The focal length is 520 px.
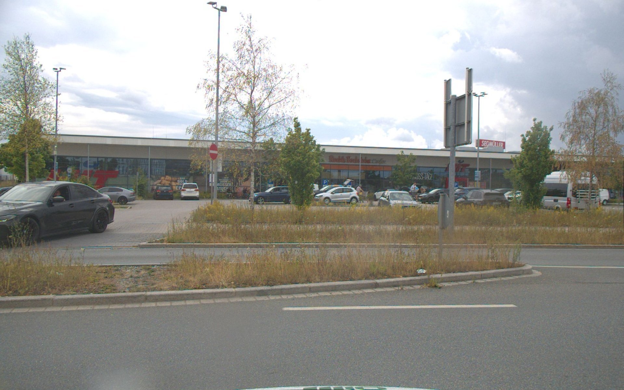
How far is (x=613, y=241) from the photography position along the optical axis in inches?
595

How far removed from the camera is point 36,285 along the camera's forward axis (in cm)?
670

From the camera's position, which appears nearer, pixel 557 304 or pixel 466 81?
pixel 557 304

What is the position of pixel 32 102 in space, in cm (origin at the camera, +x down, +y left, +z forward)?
(-328, 1096, 2023)

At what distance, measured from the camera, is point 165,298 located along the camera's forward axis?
21.4 feet

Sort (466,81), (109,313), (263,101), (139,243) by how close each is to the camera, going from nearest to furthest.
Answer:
(109,313) < (139,243) < (466,81) < (263,101)

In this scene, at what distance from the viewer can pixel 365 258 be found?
8404mm

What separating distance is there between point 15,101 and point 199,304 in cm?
1784

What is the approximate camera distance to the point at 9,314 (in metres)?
5.90

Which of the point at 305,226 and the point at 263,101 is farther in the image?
the point at 263,101

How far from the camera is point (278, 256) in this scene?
799cm

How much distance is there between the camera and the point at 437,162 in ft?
245

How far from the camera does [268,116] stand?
2330cm

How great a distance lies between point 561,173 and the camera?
23.6m

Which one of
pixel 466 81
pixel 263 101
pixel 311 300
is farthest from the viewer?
pixel 263 101

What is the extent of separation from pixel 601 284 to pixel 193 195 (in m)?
48.5

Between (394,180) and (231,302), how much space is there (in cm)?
6030

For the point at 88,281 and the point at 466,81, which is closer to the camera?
the point at 88,281

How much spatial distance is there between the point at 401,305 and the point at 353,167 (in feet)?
212

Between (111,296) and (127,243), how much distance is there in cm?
726

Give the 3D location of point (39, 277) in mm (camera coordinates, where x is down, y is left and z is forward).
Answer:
(1095, 3743, 7083)

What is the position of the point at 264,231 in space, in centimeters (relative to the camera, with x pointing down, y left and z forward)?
(105, 145, 1456)

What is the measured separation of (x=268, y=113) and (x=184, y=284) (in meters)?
16.8
